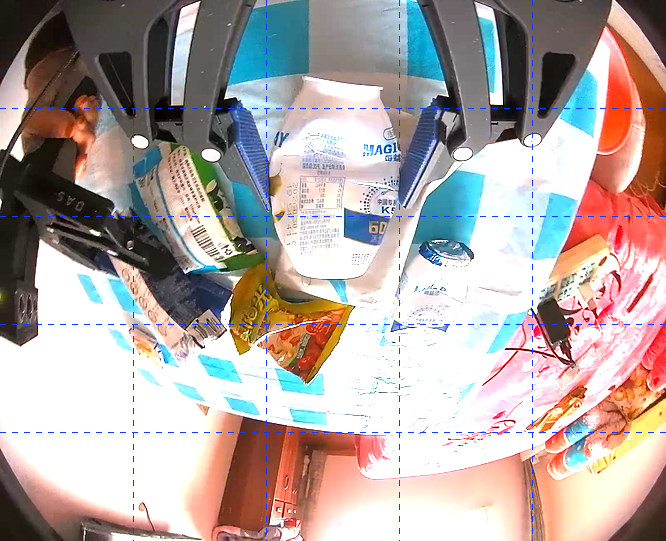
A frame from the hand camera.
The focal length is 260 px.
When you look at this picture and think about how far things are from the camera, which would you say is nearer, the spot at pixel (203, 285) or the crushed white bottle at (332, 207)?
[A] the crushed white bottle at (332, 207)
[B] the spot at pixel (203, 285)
[A] the crushed white bottle at (332, 207)
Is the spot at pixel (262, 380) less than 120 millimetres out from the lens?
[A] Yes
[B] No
[B] No
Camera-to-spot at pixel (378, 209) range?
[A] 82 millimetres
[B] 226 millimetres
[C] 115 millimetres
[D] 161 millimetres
[C] 115 millimetres
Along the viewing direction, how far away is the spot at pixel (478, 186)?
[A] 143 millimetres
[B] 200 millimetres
[A] 143 millimetres
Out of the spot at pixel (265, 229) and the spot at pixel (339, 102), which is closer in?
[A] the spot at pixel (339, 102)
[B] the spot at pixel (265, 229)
[A] the spot at pixel (339, 102)
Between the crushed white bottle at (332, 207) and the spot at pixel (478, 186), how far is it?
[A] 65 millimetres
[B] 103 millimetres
[B] 103 millimetres
